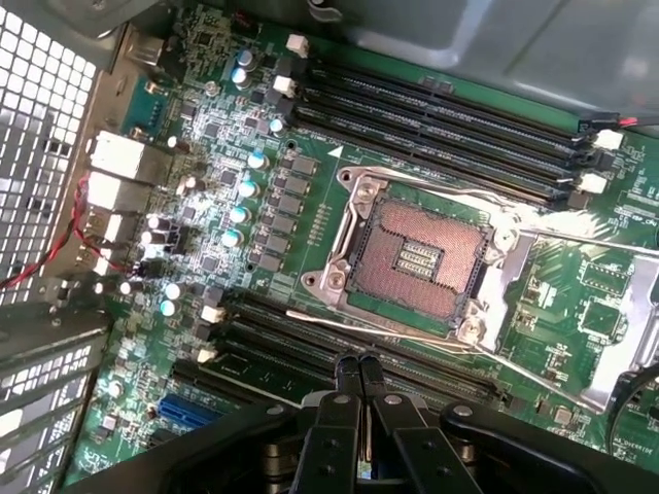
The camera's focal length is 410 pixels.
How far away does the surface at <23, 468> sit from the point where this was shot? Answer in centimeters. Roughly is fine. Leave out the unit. 19
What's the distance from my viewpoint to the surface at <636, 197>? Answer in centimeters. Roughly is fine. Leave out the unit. 19
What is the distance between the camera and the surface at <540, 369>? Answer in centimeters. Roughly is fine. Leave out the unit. 20
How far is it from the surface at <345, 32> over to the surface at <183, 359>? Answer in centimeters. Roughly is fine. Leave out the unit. 19
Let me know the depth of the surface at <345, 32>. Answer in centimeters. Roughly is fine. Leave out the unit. 20
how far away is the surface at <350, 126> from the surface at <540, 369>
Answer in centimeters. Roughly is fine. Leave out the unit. 15
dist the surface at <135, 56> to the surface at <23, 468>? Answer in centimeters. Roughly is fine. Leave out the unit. 20
